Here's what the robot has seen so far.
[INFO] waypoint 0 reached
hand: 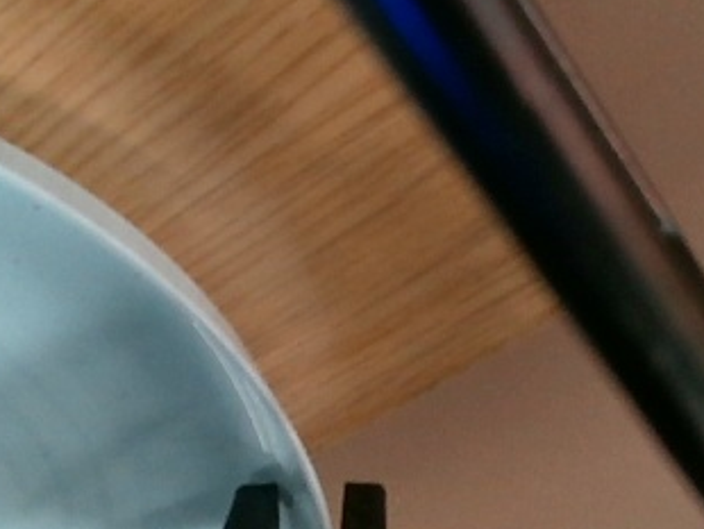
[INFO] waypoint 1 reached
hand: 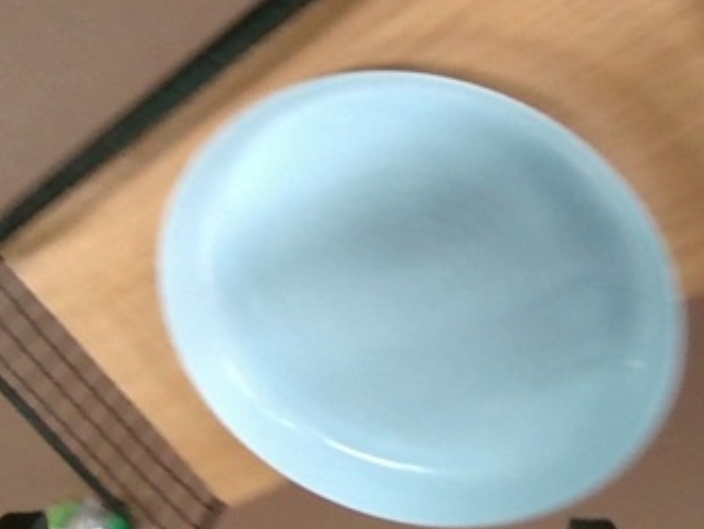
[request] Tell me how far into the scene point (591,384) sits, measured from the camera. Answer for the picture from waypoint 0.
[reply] 36.2cm
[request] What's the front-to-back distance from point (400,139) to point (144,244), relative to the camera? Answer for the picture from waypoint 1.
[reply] 4.5cm
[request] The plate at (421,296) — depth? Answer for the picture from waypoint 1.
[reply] 32.1cm
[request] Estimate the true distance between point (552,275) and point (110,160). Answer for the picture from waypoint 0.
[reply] 7.1cm
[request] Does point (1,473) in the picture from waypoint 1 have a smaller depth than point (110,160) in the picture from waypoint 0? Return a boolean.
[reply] False
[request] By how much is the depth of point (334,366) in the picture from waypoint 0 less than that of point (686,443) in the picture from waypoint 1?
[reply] 36.9cm
